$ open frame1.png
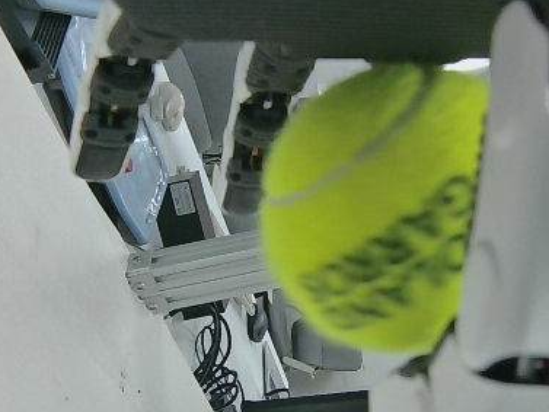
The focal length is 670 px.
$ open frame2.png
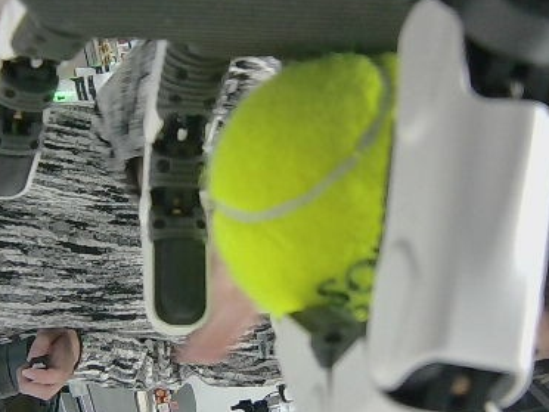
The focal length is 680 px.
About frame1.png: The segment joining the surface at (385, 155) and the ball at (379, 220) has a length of 0.011 m.
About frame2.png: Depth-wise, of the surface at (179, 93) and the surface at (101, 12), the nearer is the surface at (101, 12).
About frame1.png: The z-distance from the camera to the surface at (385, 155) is 0.114 m.
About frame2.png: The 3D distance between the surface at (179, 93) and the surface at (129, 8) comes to 0.094 m.
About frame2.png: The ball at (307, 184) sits 0.109 m from the camera.
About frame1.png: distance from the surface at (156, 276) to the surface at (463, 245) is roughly 0.580 m
